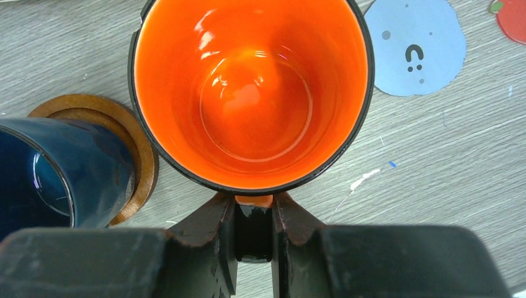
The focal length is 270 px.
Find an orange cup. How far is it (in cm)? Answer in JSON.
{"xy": [250, 68], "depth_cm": 14.0}
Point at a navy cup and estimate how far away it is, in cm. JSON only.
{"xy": [68, 181], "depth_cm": 13.0}
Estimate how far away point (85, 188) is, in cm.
14.1
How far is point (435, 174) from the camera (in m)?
0.23
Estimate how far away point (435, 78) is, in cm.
21.7
